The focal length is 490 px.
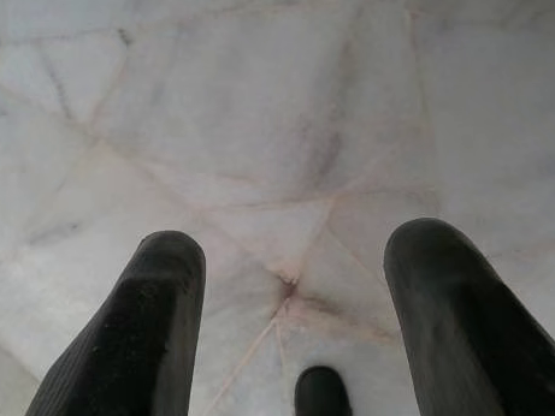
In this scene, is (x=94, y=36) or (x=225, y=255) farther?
(x=94, y=36)

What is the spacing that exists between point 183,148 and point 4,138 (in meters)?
0.28

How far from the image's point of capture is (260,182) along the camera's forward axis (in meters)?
0.69

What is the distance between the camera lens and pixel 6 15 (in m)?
0.77

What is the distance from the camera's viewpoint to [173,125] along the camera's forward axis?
0.71 m

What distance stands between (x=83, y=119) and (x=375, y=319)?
1.655ft

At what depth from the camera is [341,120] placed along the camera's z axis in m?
0.70

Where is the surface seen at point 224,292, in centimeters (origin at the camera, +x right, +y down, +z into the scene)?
(-7.0, 11.4, 65.2)

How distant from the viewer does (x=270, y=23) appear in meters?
0.74

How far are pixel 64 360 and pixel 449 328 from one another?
54 mm

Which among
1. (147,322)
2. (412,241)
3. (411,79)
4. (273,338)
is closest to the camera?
(147,322)

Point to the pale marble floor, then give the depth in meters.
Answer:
(177,97), 0.721 meters

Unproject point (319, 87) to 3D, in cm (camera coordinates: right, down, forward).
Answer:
(6.1, -17.3, 71.4)

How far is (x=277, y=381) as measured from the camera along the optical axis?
2.041 feet

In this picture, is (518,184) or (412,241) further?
(518,184)

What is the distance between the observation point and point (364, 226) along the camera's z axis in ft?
2.18

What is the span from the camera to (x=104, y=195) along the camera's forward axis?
69.5 cm

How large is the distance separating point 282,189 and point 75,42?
0.40 meters
